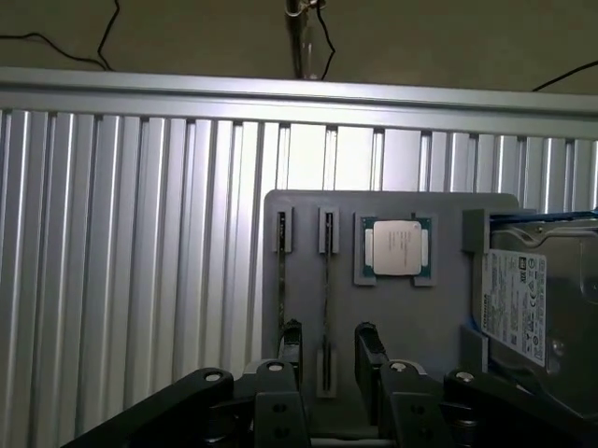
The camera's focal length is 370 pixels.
Judging by the image, how wide do you think the square silver processor @ 393,240 is in millimetres? Digits only.
Answer:
43
Work out which of the hard drive @ 536,303 and the square silver processor @ 393,240 is closer to the camera.
Answer:
hard drive
Need depth of the grey parts tray from the camera. Report lengths in millimetres. Digits only.
Answer:
295
